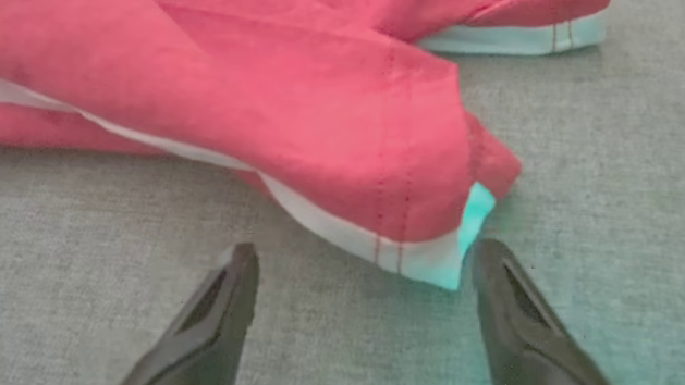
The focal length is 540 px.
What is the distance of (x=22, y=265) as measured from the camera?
137 mm

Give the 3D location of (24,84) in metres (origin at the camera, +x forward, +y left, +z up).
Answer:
(0.143, 0.083, 0.028)

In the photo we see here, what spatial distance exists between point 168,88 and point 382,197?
0.057 metres

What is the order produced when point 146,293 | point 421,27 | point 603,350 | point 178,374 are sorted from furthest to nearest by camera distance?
point 421,27, point 146,293, point 603,350, point 178,374

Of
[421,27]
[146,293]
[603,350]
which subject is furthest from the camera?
[421,27]

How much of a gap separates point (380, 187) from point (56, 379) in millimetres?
84

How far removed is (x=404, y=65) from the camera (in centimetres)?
13.6

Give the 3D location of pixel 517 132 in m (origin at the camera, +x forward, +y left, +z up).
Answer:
(0.149, -0.049, 0.017)

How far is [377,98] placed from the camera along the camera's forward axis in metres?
0.128

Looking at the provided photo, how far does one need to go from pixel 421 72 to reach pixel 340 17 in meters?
0.028

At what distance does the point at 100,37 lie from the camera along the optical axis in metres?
0.133

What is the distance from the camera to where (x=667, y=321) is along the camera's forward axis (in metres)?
0.111

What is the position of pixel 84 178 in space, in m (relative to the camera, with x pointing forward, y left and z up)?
(0.154, 0.073, 0.004)

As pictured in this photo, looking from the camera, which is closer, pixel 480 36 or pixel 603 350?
pixel 603 350

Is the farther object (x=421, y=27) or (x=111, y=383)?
(x=421, y=27)

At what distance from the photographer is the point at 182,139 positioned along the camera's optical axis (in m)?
0.126

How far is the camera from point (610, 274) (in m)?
0.119

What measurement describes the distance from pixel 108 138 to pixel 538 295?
12.4cm

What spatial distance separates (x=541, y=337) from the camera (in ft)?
0.266

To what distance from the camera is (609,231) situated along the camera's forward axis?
0.126 m

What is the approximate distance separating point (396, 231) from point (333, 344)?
1.16 inches

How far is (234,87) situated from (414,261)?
0.197 ft

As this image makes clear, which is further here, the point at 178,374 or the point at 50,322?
the point at 50,322
